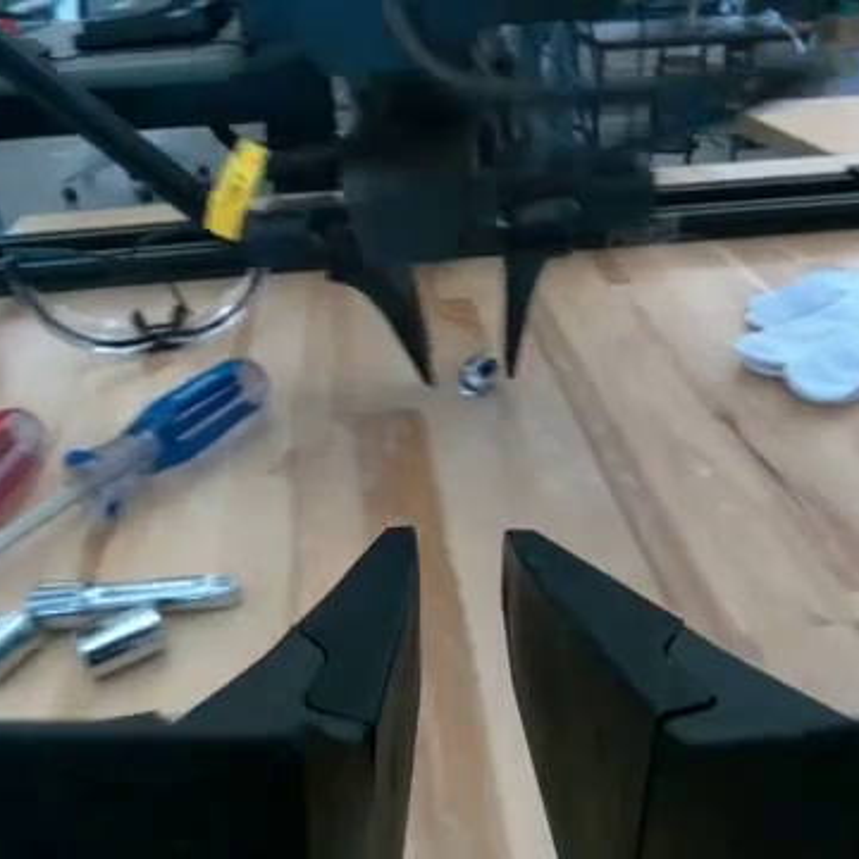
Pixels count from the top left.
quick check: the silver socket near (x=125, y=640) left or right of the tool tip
The answer is left.

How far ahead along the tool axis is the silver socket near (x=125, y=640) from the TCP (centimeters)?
Around 11.6cm to go.

